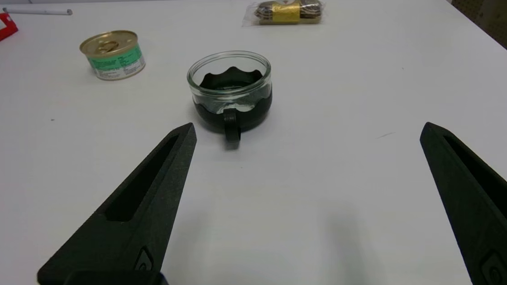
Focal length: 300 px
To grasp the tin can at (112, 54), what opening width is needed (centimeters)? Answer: About 6.4 centimeters
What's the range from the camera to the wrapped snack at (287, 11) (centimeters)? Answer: About 51.0 centimeters
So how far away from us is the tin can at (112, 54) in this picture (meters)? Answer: About 0.373 meters
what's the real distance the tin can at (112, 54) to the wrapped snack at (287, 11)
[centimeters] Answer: About 28.9 centimeters
